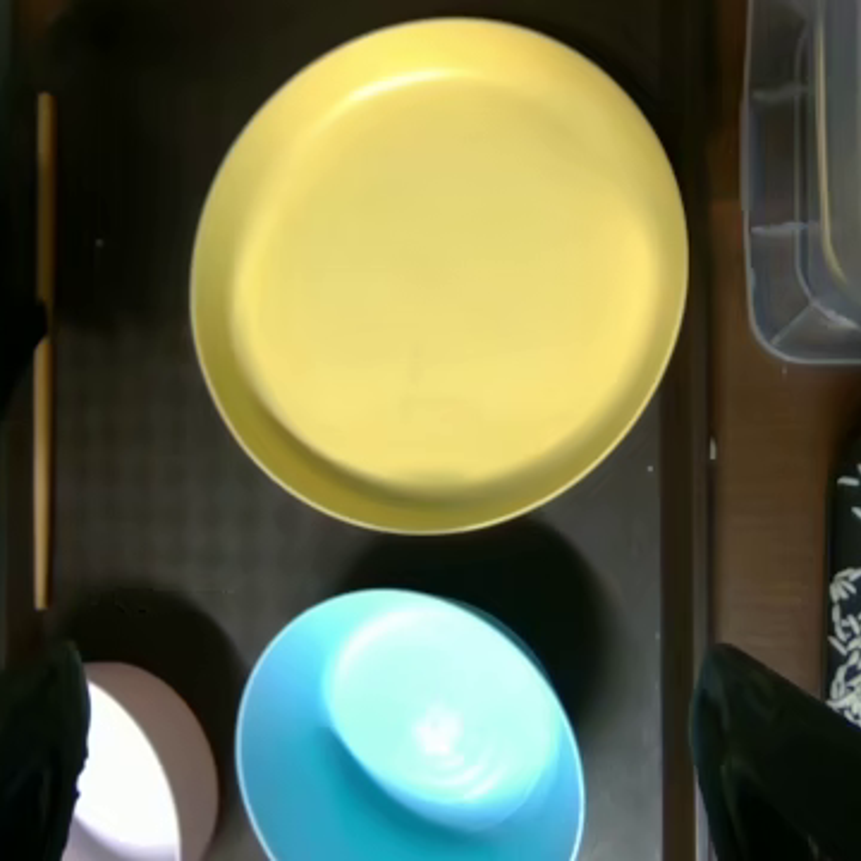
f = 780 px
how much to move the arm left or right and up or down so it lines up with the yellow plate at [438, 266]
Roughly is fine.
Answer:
Right by 0.02 m; up by 0.00 m
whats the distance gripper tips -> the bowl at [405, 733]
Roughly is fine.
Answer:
0.22 m
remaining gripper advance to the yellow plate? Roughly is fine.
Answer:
0.22 m
